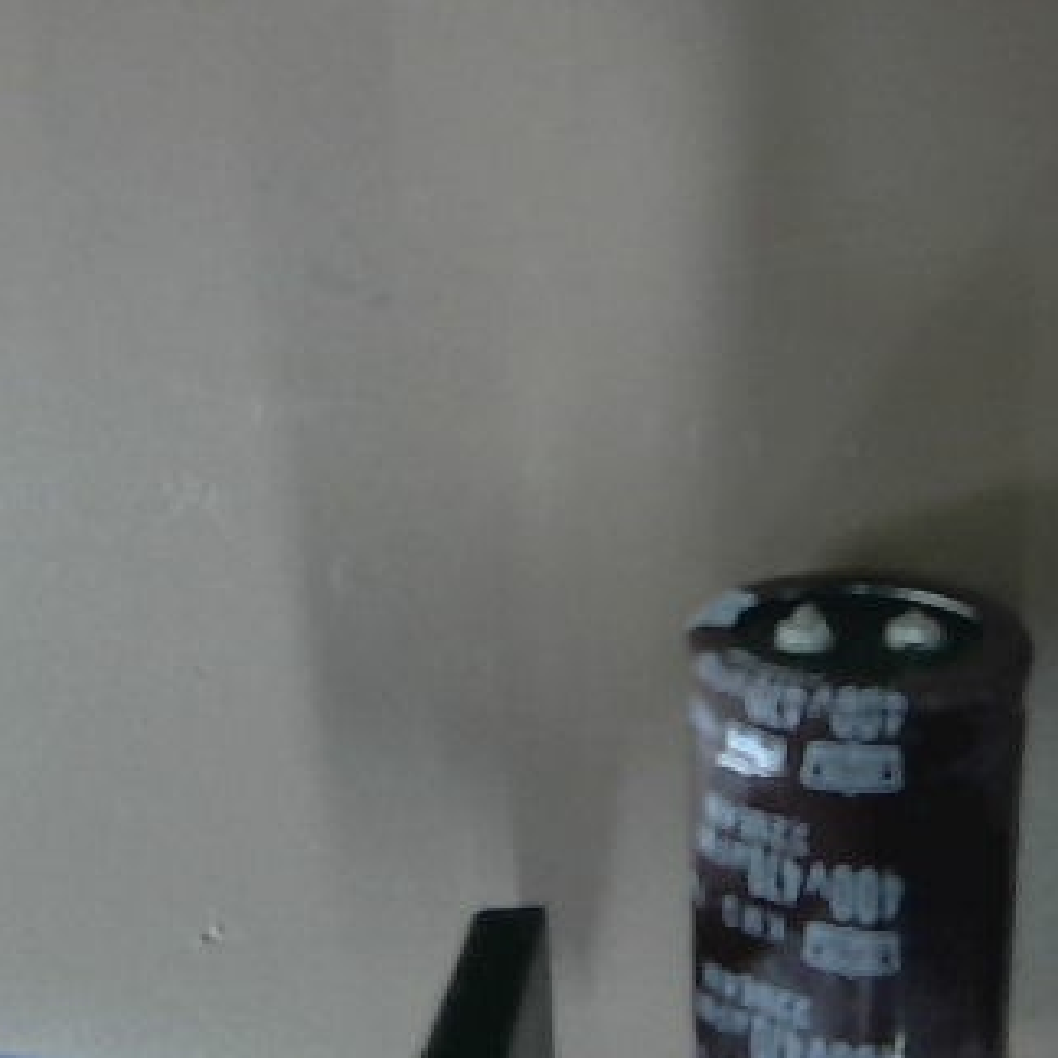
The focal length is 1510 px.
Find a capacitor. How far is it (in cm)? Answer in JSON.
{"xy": [857, 700], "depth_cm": 12.0}
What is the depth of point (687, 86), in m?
0.136
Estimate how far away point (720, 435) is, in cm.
14.4
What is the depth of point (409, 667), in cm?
15.5
